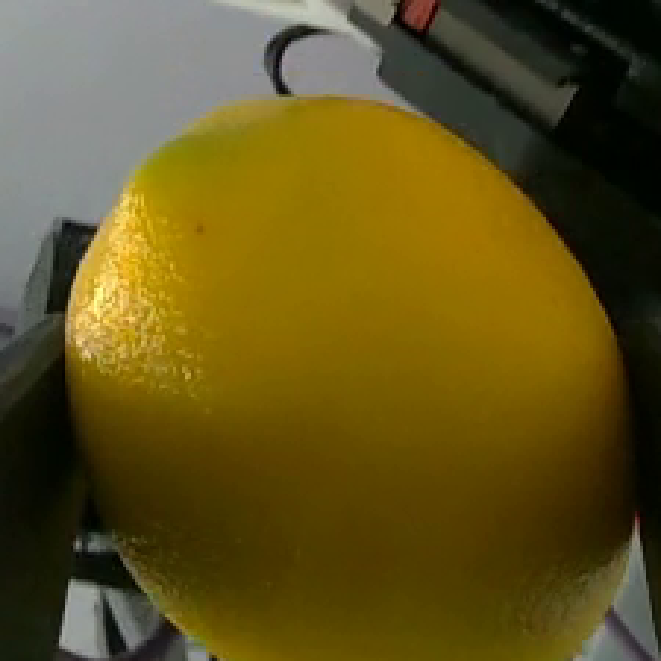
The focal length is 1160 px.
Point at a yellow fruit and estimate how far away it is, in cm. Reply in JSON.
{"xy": [351, 403], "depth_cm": 11.0}
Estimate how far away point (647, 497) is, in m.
0.136
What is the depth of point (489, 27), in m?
0.187
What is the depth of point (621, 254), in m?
0.178
